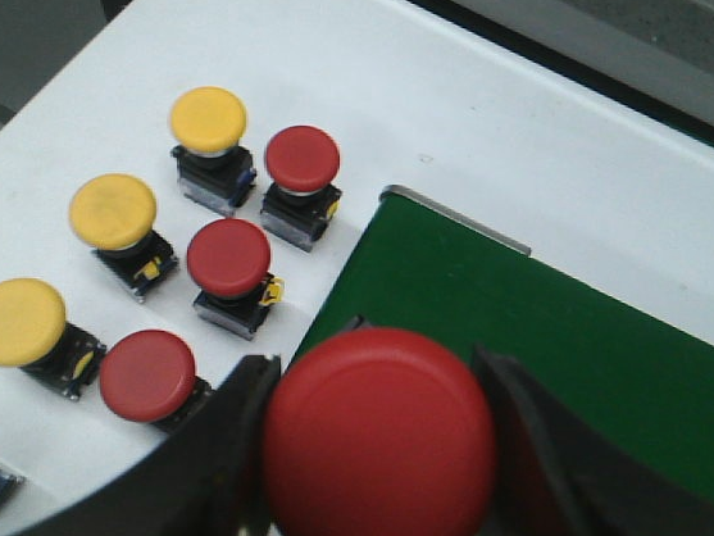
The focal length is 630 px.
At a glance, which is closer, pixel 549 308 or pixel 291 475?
pixel 291 475

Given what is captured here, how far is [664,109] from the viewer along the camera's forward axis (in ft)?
1.438

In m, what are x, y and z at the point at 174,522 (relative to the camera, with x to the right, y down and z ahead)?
(-0.019, 0.026, 0.067)

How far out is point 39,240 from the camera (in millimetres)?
360

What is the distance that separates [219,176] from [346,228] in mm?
83

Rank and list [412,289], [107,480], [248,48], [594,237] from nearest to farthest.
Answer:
1. [412,289]
2. [107,480]
3. [594,237]
4. [248,48]

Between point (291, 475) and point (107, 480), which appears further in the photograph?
point (107, 480)

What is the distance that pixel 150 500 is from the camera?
0.234 ft

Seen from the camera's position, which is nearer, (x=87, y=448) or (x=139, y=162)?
(x=87, y=448)

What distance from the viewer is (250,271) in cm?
28.6

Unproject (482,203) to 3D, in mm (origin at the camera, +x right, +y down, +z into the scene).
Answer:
(80, -41, 398)

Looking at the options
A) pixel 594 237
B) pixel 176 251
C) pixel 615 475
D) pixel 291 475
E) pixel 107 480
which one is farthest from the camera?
pixel 594 237

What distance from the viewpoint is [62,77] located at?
0.403 m

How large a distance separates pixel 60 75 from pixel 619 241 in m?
0.370

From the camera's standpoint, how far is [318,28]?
17.35 inches

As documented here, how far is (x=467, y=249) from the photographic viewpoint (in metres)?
0.307

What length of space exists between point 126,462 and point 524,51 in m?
0.369

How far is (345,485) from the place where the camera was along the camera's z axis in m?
0.097

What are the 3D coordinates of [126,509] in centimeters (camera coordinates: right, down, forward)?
(-2.5, 2.6, 7.0)

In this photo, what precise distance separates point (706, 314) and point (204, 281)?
0.300 m

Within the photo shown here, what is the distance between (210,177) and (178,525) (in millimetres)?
291

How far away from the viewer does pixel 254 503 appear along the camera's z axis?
0.100 meters

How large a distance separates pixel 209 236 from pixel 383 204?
0.284 feet
